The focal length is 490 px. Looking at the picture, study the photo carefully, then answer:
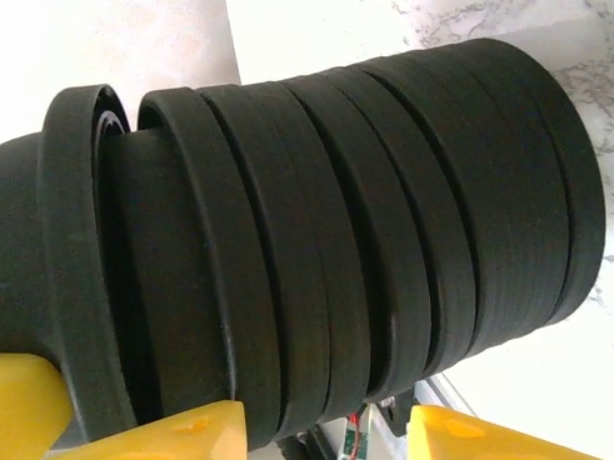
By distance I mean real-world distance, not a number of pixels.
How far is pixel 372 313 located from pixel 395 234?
0.66 inches

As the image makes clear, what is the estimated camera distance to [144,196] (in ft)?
0.290

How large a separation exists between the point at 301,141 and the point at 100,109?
42mm

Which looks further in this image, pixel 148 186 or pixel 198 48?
pixel 198 48

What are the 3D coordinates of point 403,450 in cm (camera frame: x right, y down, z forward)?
(6.3, 14.4, 31.6)

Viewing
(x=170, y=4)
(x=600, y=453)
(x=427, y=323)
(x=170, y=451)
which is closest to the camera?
(x=170, y=451)

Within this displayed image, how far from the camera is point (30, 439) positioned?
0.085m

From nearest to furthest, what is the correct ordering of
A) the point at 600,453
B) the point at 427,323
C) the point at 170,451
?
the point at 170,451
the point at 427,323
the point at 600,453

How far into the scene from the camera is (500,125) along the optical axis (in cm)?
10.4

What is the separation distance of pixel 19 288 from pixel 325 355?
54 millimetres

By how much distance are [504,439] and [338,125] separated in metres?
0.063

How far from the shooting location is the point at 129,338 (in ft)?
0.279

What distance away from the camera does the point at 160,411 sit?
0.289 ft

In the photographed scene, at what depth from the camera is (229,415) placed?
8.4 cm

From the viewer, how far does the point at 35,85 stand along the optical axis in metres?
0.497

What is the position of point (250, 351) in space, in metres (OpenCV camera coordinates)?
(-0.010, 0.021, 0.085)

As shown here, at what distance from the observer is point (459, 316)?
10.1 centimetres

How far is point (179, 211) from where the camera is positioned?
8.8 centimetres

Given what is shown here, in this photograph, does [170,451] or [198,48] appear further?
[198,48]

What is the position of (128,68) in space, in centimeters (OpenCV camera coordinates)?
(-18.5, -16.8, 51.8)

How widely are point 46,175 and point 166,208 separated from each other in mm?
20

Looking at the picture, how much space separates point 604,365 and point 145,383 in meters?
0.113
